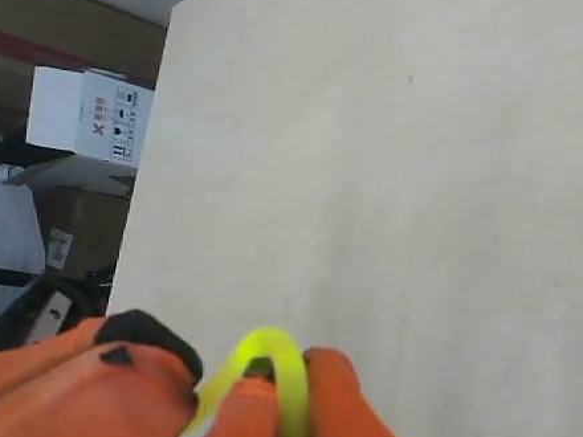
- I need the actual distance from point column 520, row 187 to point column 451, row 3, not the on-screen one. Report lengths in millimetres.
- About 161 millimetres, straight-line.
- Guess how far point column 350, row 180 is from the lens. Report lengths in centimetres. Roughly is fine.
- 51 centimetres or so.
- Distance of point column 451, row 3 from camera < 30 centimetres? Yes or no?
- no
